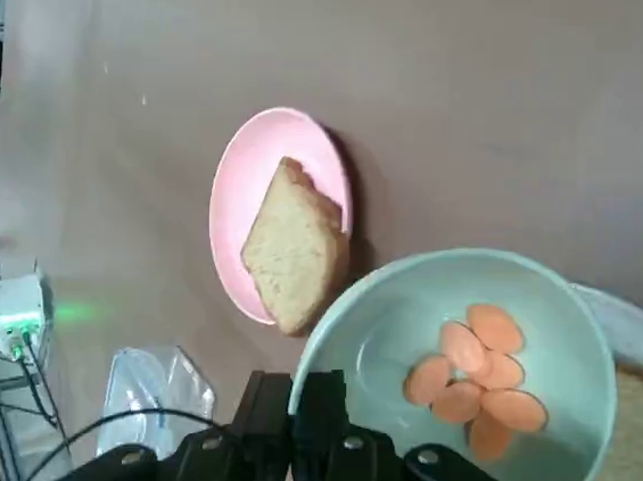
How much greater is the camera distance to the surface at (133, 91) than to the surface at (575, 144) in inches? 18
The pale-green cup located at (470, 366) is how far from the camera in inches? 7
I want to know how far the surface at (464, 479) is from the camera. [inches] 3
